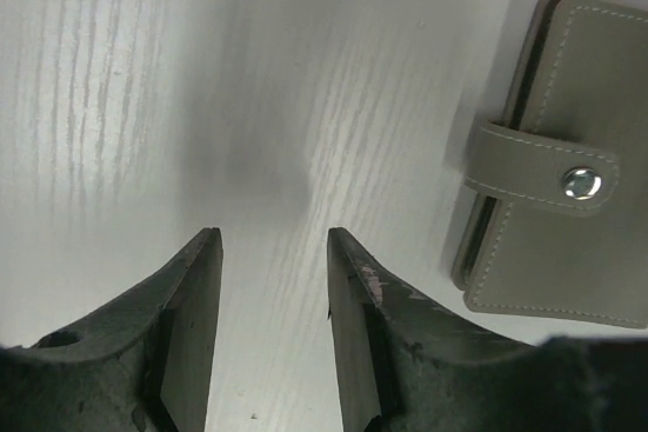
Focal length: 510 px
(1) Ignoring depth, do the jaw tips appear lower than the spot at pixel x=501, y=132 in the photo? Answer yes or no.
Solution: Yes.
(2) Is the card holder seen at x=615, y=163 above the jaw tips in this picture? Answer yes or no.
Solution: Yes.
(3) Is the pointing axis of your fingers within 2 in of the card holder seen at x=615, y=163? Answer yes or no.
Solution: No.
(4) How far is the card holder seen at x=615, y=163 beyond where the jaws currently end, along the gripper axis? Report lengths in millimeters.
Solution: 11
